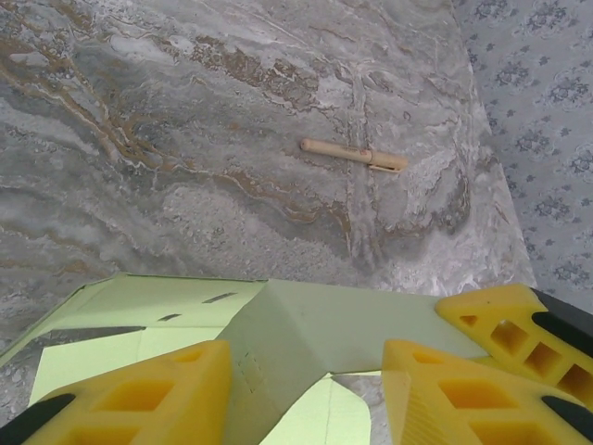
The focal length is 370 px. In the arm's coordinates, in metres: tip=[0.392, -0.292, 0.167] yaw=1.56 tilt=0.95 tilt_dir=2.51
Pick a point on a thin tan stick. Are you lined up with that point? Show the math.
Thin tan stick: at (352, 155)
Where the gripper would land if lowered straight down: (306, 359)
Error right in the picture ≈ 0.163 m
Error up in the picture ≈ 0.160 m
Picture right, in the arm's axes = (cos(yaw), sin(yaw)) = (cos(1.56), sin(1.56)) = (0.011, 1.000)
Picture up, in the arm's axes = (-sin(yaw), cos(yaw)) = (-1.000, 0.011)
Move = error right × picture right + error up × picture up = 0.163 × (0.011, 1.000) + 0.160 × (-1.000, 0.011) = (-0.158, 0.165) m
New position = tip + move = (0.392, -0.292) + (-0.158, 0.165) = (0.234, -0.127) m
Distance to move = √((-0.158)² + 0.165²) = 0.228 m
Lined up (within 0.02 m)? 0.228 ≥ 0.02, so no
